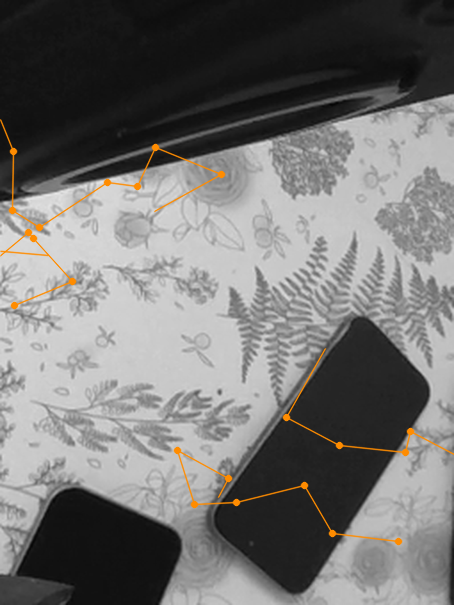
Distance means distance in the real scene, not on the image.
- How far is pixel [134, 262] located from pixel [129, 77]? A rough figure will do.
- 31 centimeters
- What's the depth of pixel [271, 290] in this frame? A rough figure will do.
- 41 centimeters
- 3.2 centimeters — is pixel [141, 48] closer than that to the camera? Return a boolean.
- False
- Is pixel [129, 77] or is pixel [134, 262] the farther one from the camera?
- Pixel [134, 262]
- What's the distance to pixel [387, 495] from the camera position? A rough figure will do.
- 42 centimeters
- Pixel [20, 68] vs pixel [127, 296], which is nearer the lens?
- Pixel [20, 68]
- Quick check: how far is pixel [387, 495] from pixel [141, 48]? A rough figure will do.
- 39 centimeters
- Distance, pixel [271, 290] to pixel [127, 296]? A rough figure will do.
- 8 centimeters
